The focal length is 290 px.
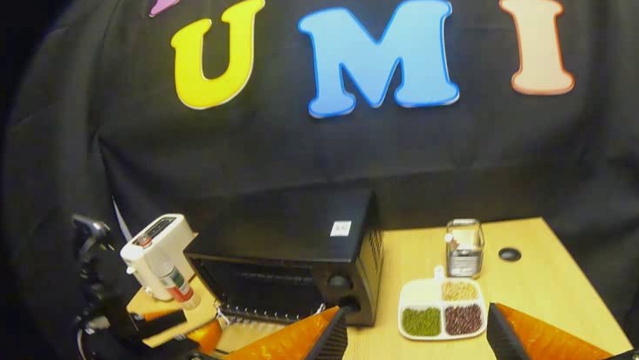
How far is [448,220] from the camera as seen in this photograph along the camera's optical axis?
0.607m

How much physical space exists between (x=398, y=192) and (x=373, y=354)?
39.5cm

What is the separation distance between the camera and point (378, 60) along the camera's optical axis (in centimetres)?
51.3

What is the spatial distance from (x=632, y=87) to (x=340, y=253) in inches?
30.61

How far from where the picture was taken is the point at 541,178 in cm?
49.4

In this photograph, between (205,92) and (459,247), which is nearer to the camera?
(459,247)

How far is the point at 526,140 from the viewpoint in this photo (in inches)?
18.73

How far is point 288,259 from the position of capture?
15.63 inches

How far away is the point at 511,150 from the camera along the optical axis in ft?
1.629

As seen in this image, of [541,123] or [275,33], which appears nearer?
[541,123]

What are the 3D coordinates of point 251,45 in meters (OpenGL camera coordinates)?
(-0.185, 0.348, -0.574)

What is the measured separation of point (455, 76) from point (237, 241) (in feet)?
1.794

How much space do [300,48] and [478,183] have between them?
52.7 centimetres

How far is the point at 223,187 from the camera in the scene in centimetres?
72.7

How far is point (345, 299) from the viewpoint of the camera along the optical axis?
0.407 m

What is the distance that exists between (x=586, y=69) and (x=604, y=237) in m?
0.538

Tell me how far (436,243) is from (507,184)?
0.797 ft

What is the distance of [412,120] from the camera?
1.774 feet

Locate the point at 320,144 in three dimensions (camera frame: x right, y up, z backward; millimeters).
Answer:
(1, 87, -615)

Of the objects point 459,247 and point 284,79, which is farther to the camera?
point 284,79

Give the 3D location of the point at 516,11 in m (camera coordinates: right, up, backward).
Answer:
(0.366, 0.426, -0.379)
